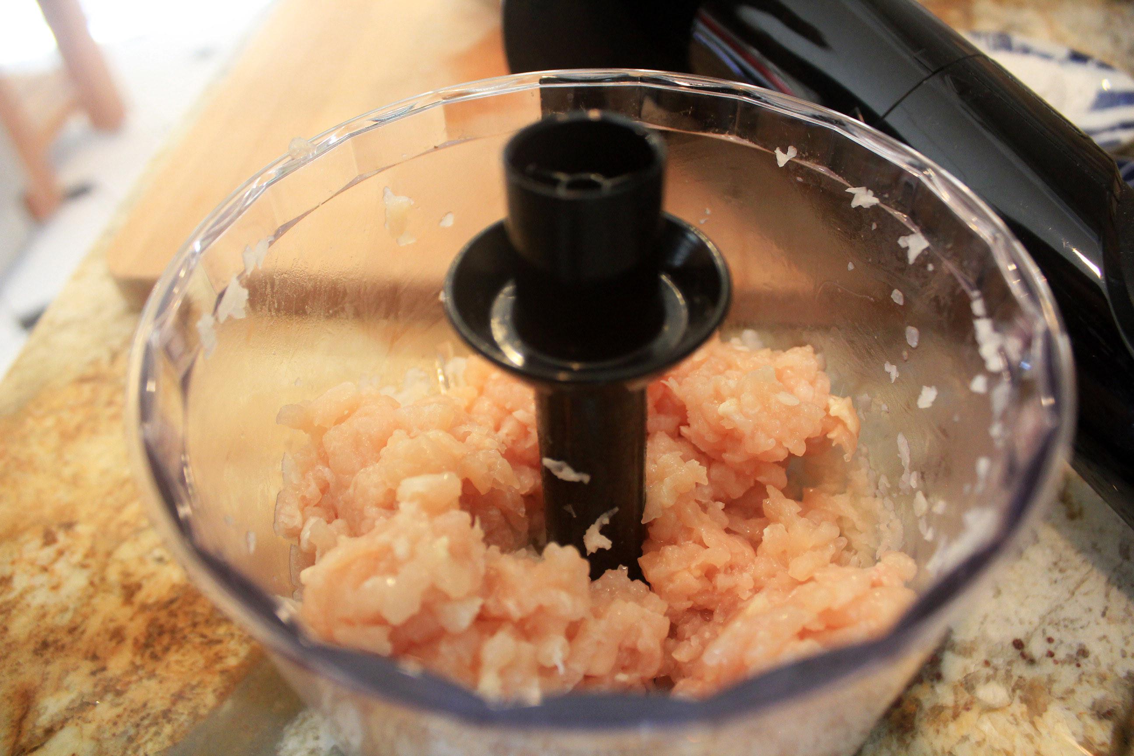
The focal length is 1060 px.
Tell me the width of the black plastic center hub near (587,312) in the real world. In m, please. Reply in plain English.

The black plastic center hub near (587,312) measures 0.038 meters across.

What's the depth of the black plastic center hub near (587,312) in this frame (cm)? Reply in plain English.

The depth of the black plastic center hub near (587,312) is 14.3 centimeters.

